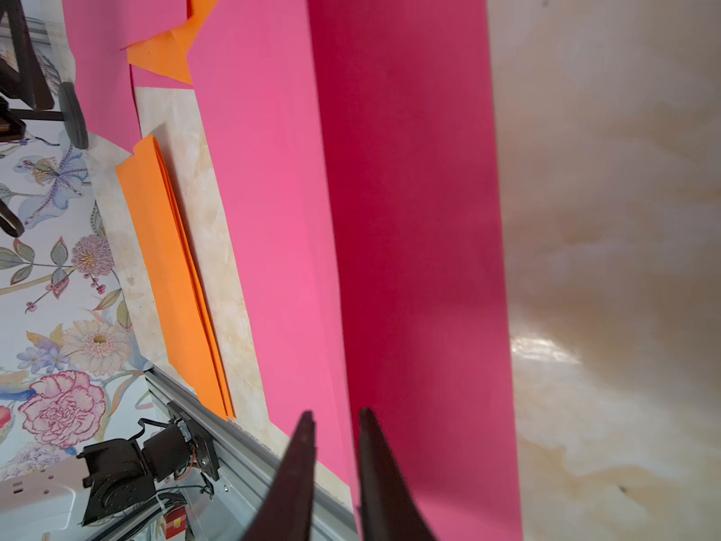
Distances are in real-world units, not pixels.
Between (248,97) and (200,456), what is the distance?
510mm

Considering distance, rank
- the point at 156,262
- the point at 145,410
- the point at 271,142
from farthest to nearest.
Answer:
the point at 145,410, the point at 156,262, the point at 271,142

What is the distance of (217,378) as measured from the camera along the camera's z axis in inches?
13.33

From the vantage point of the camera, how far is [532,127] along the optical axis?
0.101 metres

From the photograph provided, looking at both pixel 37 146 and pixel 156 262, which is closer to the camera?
pixel 156 262

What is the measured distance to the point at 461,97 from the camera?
0.109 m

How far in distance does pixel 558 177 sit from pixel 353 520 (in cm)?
25.3

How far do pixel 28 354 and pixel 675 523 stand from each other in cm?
91.0

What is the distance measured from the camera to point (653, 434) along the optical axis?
103 mm

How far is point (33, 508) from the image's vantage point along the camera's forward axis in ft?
1.053

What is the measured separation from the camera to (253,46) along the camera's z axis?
166 mm

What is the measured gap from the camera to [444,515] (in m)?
0.167

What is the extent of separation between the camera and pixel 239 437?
0.369 m

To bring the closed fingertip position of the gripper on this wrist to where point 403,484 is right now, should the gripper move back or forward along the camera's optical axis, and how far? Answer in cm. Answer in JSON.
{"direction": "back", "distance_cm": 2.9}

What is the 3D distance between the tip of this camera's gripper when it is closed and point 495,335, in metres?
0.071

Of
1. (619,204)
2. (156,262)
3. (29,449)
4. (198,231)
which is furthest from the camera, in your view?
(29,449)

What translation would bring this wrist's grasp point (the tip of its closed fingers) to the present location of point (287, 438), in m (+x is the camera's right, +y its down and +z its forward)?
(-0.059, 0.092, 0.173)

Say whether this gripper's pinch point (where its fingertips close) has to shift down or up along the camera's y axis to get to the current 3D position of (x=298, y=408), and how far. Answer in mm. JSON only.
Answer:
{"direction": "down", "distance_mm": 54}

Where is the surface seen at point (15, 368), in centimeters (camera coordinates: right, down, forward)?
(-69.2, 18.4, 55.5)

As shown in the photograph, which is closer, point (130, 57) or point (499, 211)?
point (499, 211)

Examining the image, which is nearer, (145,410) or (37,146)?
(37,146)

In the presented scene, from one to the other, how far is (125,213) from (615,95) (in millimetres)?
597

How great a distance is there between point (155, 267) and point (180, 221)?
0.483ft

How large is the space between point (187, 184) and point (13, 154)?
2.045 ft

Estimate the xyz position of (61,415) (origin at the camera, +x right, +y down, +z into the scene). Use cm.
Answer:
(-64.1, 29.0, 60.4)

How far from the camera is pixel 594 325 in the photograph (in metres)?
0.106

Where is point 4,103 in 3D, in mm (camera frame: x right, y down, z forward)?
(-297, -129, 223)
